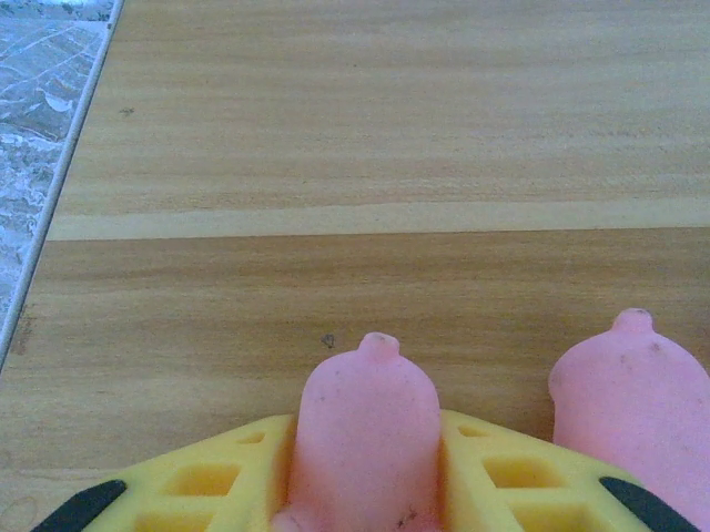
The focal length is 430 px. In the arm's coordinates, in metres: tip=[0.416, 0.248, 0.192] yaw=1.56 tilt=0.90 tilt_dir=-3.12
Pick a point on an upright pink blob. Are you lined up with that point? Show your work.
Upright pink blob: pixel (366, 432)
Where the gripper would land if lowered vertically: (361, 430)
Offset right in the picture ≈ 0.002 m
Offset up in the picture ≈ -0.003 m
Picture right, in the arm's axes = (cos(yaw), sin(yaw)) = (cos(1.56), sin(1.56)) = (0.011, 1.000)
Picture up, in the arm's axes = (-sin(yaw), cos(yaw)) = (-1.000, 0.011)
Move = offset right * picture right + offset up * picture up = 0.002 * (0.011, 1.000) + (-0.003) * (-1.000, 0.011) = (0.003, 0.002) m
Goal = tip + move = (0.416, 0.248) + (0.003, 0.002) = (0.419, 0.250) m
Distance to move = sqrt(0.003^2 + 0.002^2) = 0.004 m
Lined up (within 0.02 m)? 0.004 < 0.02, so yes
